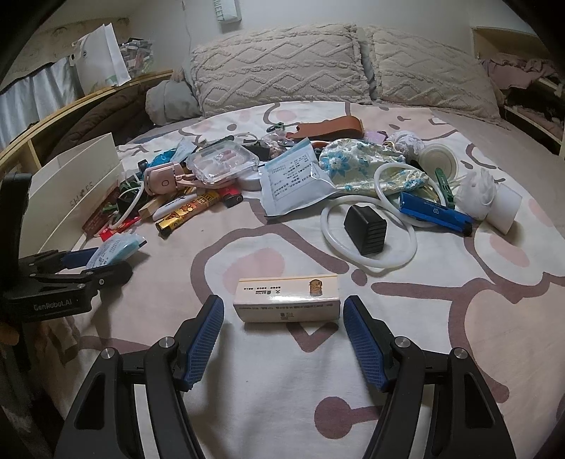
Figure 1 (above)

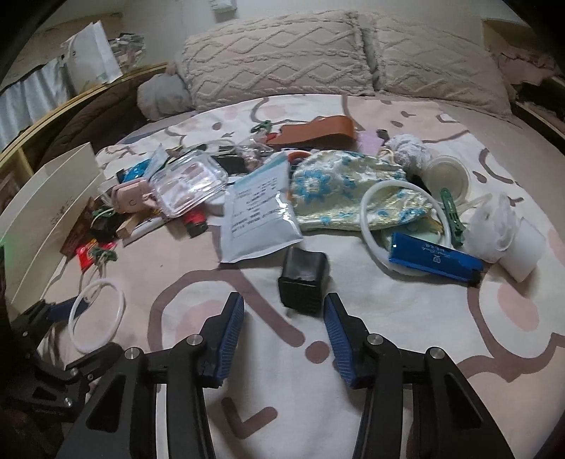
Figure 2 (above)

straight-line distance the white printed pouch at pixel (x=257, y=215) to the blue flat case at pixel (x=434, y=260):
128 millimeters
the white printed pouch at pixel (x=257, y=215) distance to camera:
157 millimeters
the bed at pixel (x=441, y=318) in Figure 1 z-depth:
96 millimeters
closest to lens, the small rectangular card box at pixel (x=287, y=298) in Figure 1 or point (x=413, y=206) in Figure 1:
the small rectangular card box at pixel (x=287, y=298) in Figure 1
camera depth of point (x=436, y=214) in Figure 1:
151 millimeters
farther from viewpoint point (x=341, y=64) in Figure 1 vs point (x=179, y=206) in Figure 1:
point (x=341, y=64) in Figure 1
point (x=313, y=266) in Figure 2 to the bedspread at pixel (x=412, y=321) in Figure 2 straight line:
70 millimeters
